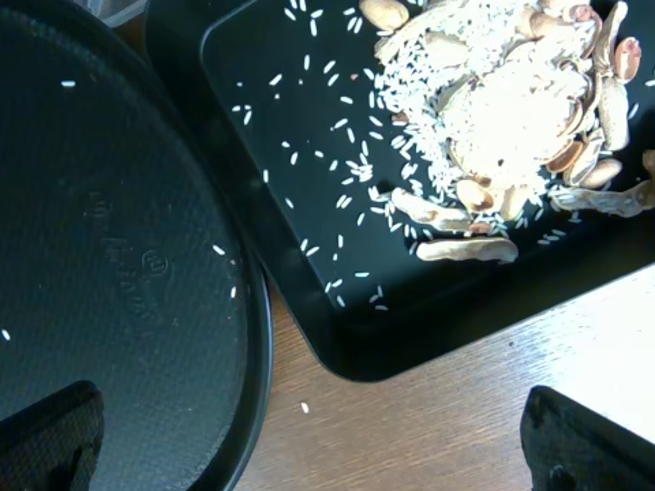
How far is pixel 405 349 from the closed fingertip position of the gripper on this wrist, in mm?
123

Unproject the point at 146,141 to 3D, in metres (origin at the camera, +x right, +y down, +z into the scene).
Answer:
(-0.089, -0.052, 0.215)

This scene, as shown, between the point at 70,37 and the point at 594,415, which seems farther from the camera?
the point at 70,37

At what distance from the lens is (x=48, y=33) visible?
203 mm

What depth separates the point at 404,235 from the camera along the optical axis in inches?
8.73

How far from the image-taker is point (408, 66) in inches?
7.98

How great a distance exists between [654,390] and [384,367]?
0.15 metres

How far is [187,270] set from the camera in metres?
0.23

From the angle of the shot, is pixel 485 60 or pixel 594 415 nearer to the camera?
pixel 594 415

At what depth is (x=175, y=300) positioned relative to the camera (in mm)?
235

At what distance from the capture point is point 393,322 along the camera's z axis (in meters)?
0.23

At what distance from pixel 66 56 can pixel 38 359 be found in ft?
0.55

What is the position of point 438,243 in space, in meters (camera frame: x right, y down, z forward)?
(0.054, -0.001, 0.219)

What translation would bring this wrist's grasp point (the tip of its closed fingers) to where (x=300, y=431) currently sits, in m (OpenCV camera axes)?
(-0.011, 0.073, 0.160)

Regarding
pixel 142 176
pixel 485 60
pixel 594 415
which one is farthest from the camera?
pixel 142 176

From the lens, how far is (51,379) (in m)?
0.25

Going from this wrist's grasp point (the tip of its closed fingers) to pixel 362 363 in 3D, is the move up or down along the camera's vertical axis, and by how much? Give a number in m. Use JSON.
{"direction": "down", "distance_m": 0.021}

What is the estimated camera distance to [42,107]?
0.21 meters

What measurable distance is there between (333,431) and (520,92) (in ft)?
0.66

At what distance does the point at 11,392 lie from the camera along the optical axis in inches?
10.01

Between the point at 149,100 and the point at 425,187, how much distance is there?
139mm

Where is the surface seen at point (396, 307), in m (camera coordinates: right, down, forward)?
(0.035, 0.032, 0.231)

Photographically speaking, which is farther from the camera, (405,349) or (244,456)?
(244,456)

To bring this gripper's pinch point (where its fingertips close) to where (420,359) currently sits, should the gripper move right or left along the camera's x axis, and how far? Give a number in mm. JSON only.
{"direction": "right", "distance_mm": 45}

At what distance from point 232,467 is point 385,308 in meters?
0.13

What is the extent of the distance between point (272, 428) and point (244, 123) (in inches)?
6.74

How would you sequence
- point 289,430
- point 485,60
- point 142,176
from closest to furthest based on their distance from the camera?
1. point 485,60
2. point 142,176
3. point 289,430
